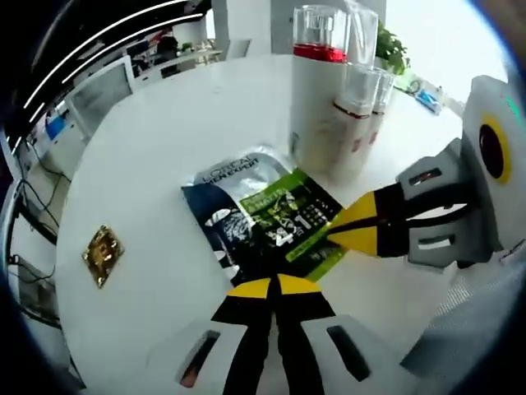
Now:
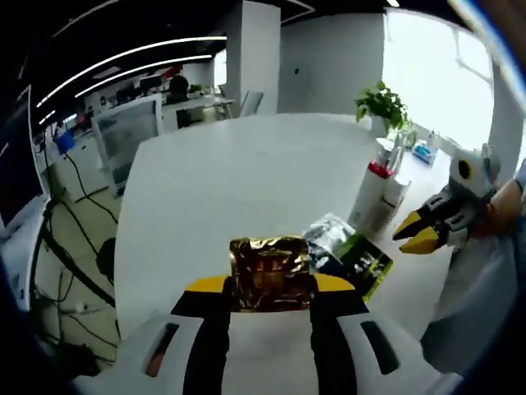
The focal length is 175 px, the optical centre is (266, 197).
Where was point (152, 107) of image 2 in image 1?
[123, 69]
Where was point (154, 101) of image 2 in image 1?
[123, 63]
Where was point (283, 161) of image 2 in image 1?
[235, 91]
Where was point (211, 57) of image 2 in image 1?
[202, 15]
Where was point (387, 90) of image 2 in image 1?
[385, 32]
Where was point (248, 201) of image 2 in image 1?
[169, 137]
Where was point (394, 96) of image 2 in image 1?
[393, 36]
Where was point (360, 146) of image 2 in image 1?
hidden
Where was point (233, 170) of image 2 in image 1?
[174, 109]
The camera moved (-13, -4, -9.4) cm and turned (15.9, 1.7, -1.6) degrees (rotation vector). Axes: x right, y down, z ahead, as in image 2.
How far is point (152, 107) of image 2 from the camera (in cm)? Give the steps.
Match in image 1: (123, 69)
Lens distortion: too large to triangulate
Depth by eye ≈ 73.8 cm
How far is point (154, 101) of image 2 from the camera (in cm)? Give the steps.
Match in image 1: (123, 63)
Lens distortion: too large to triangulate
Depth by eye ≈ 71.9 cm
